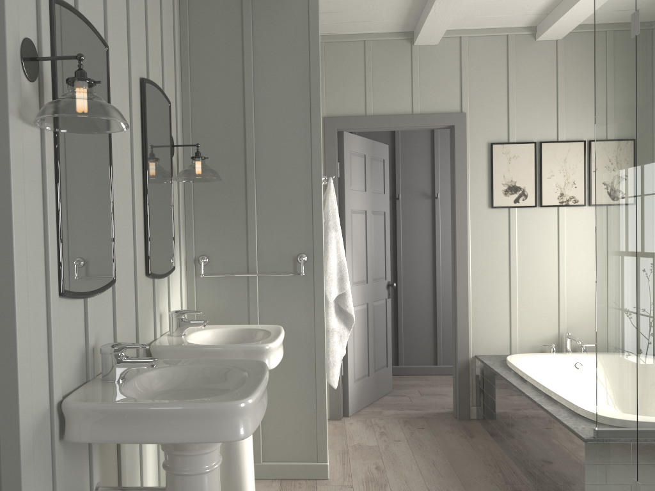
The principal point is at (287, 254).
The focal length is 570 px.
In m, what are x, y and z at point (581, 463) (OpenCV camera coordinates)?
(1.26, 0.89, 2.42)

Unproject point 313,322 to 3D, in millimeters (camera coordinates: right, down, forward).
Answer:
(141, 374, 3099)

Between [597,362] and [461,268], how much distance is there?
5.59 ft

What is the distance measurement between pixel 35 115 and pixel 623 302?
2129 millimetres

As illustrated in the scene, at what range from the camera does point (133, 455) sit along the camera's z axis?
2195 mm

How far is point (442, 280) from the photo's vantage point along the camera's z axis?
5356mm

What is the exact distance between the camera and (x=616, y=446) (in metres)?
2.23

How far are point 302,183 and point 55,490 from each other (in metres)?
1.98

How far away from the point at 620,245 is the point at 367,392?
2610 millimetres

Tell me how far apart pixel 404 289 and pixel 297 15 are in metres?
3.03

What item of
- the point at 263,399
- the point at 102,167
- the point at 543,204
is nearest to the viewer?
the point at 263,399

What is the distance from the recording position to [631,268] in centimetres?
209

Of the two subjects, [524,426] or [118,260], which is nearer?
[118,260]

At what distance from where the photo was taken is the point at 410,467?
3.25 meters

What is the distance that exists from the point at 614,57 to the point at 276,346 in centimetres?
175

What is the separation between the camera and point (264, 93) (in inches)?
121

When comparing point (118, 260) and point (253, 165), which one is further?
point (253, 165)

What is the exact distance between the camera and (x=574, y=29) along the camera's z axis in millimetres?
3942

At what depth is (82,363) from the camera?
1.75 metres

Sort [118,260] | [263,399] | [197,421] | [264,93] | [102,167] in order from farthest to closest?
[264,93] → [118,260] → [102,167] → [263,399] → [197,421]

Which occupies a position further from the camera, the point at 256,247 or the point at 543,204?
the point at 543,204

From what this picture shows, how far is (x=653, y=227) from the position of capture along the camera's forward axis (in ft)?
6.41

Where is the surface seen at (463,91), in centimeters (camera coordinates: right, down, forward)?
(125, -115, 401)
